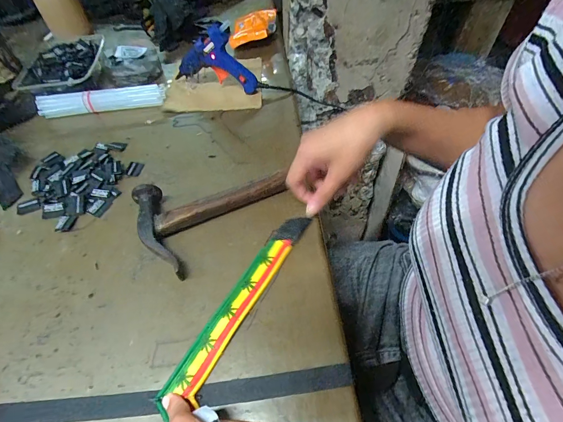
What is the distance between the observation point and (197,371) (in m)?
0.255

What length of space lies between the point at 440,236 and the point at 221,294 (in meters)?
0.200

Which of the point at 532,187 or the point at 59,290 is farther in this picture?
the point at 59,290

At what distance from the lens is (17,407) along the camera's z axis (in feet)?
0.808

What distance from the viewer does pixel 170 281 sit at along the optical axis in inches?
12.28

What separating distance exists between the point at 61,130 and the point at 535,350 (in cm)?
62.1

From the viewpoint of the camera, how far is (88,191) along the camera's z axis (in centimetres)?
38.2

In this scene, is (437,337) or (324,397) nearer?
(437,337)

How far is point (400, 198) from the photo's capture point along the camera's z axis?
776 mm

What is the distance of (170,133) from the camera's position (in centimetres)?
45.6

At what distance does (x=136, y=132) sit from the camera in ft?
1.522

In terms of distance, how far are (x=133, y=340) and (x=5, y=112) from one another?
17.86 inches

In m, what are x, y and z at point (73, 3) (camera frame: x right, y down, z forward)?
(-0.459, -0.457, 0.673)

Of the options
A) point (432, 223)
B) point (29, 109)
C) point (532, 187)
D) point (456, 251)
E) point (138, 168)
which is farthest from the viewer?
point (29, 109)

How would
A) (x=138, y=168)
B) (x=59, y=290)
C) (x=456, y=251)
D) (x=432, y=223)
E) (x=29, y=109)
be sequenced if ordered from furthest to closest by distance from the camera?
1. (x=29, y=109)
2. (x=138, y=168)
3. (x=59, y=290)
4. (x=432, y=223)
5. (x=456, y=251)

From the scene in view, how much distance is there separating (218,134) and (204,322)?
0.896 feet

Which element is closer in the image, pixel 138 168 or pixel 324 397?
pixel 324 397

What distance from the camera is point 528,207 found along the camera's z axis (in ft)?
0.550

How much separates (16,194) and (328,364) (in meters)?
0.438

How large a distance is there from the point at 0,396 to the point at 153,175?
26.1cm

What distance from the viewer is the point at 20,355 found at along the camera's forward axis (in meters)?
0.272

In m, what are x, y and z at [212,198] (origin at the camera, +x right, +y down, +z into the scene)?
(-0.080, -0.014, 0.353)

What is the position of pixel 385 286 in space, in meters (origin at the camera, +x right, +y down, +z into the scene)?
(0.146, 0.106, 0.430)
